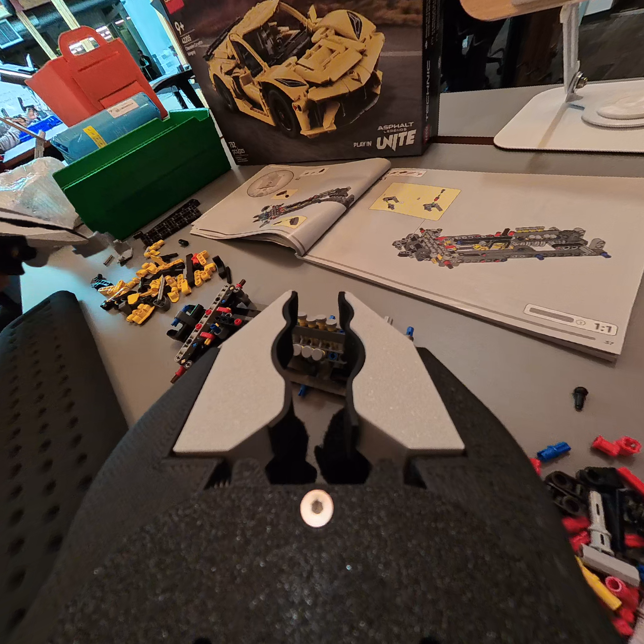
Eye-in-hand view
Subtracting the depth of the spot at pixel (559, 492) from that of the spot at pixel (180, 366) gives 11 cm.
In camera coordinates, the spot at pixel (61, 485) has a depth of 19 cm.
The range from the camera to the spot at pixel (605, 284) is 19 cm.
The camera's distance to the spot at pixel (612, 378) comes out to 15 cm.
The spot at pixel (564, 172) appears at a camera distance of 27 cm.
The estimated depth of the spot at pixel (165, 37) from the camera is 462 cm.
